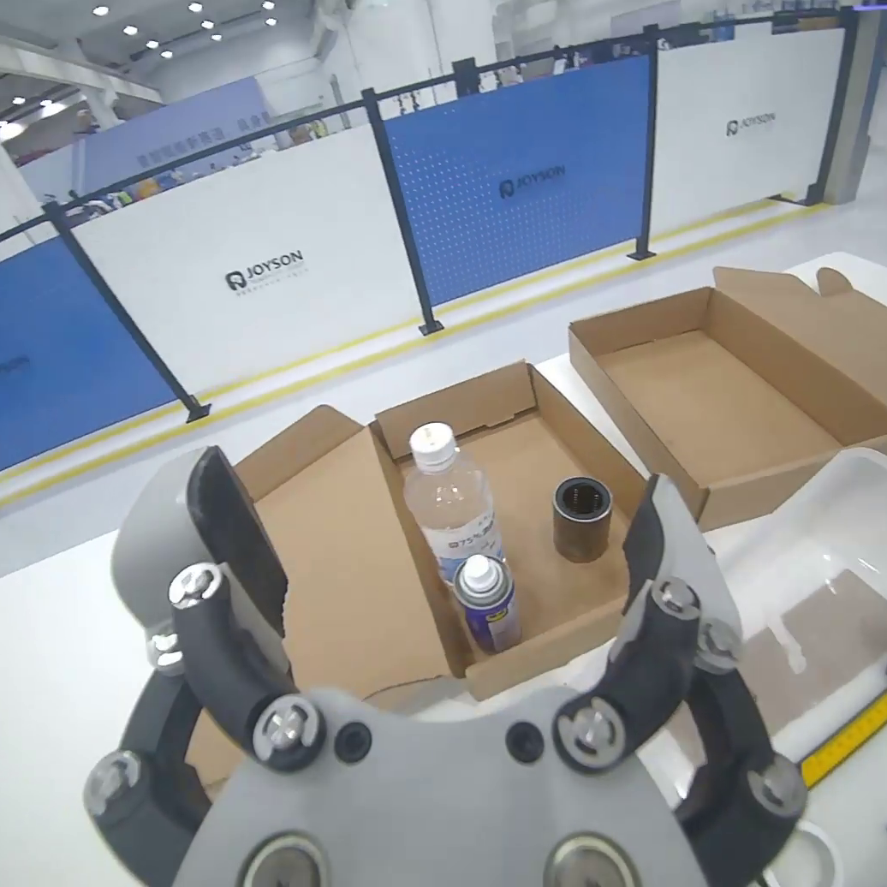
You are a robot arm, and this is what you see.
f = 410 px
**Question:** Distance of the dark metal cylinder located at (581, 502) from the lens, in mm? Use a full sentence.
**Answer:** The camera is separated from the dark metal cylinder located at (581, 502) by 370 millimetres.

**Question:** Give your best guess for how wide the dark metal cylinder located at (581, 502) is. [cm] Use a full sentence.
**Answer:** From the image, the width of the dark metal cylinder located at (581, 502) is estimated at 4.6 centimetres.

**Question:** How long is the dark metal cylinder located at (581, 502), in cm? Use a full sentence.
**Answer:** The longest visible dimension of the dark metal cylinder located at (581, 502) is 8.0 centimetres.

